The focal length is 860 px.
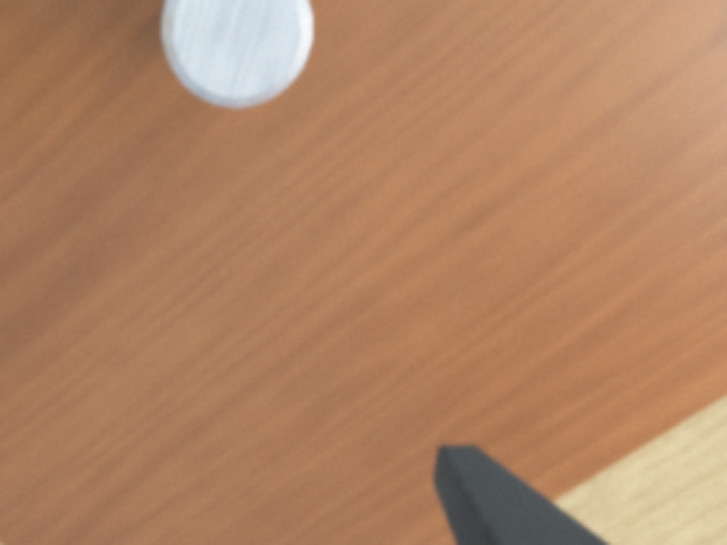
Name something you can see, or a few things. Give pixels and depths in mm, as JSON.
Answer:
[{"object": "can", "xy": [236, 26], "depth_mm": 308}]

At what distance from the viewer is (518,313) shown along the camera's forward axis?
20.28 inches

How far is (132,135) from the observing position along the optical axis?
1.461ft

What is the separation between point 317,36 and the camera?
1.458 feet

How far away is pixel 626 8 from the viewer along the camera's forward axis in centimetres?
46.5

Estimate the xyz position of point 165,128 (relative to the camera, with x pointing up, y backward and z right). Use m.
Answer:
(0.074, -0.447, -0.104)

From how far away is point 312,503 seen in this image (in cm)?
54.1

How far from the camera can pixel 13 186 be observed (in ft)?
1.455

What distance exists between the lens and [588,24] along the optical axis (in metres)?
0.464

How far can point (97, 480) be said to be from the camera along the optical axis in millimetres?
513
